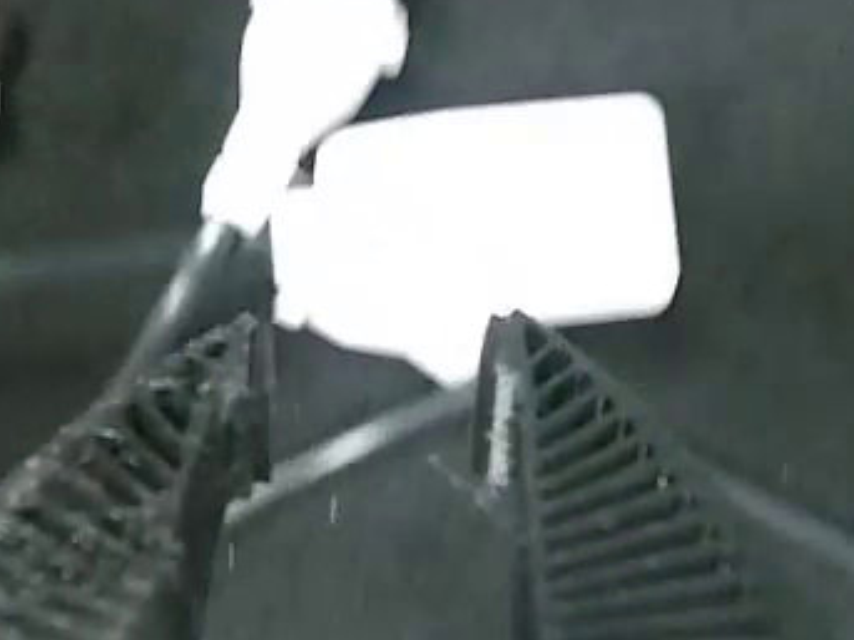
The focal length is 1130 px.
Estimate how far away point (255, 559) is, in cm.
19.0
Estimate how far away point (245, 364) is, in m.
0.12
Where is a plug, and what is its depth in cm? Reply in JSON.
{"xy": [307, 63], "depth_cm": 16.8}
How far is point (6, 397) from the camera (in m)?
0.19
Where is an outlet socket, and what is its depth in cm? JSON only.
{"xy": [481, 237], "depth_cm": 16.4}
